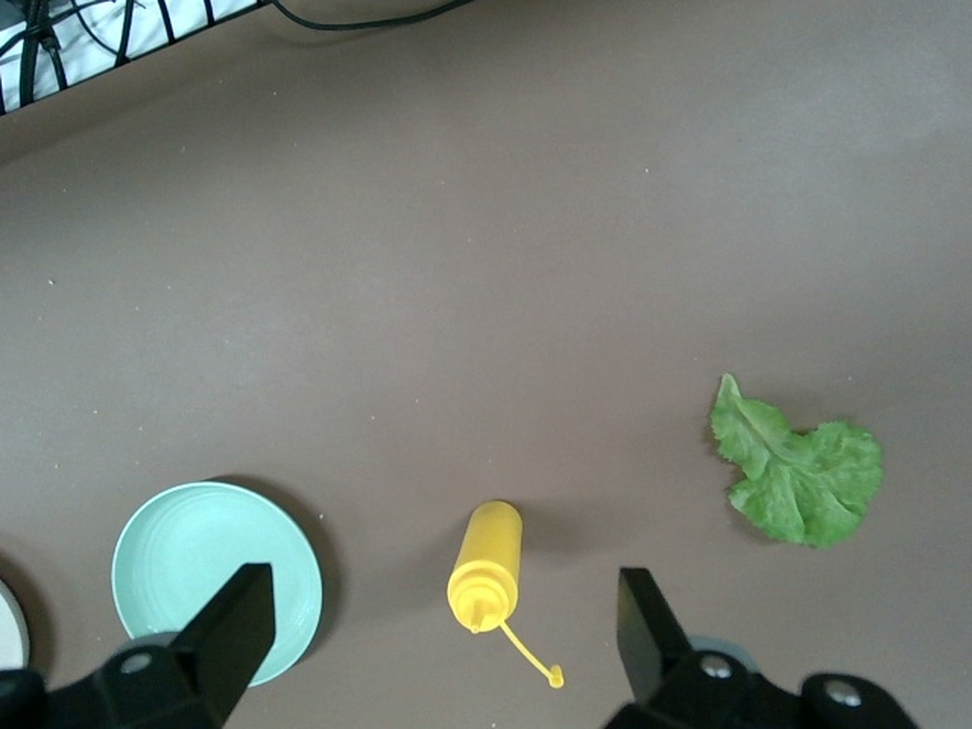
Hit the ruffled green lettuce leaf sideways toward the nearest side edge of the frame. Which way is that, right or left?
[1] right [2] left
[1] right
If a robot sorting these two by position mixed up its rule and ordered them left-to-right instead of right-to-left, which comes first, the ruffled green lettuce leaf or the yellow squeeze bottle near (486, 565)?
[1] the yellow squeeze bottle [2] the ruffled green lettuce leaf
[1] the yellow squeeze bottle
